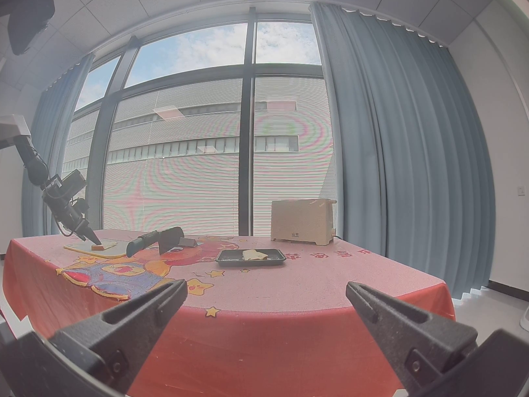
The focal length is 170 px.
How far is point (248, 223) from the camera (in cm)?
103.7
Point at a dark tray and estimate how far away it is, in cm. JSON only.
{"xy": [229, 260], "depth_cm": 35.5}
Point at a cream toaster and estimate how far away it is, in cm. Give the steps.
Position in the image: (303, 220)
Edges: (271, 220), (333, 222)
Apparent size = √((333 - 271)² + (222 - 220)²) = 62 px
Actual size ≈ 23.2 cm
Distance from the camera = focal length × actual size / apparent size = 170 × 23.2 / 62 = 63.6 cm
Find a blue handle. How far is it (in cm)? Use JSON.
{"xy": [154, 239], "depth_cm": 36.3}
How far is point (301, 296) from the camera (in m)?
0.222
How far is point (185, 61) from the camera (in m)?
1.192
